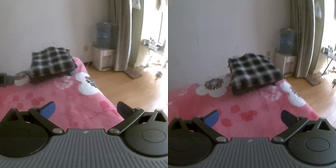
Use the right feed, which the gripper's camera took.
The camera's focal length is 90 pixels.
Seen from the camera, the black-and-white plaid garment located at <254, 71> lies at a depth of 502 millimeters.
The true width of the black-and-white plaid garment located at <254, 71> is 253 millimeters.
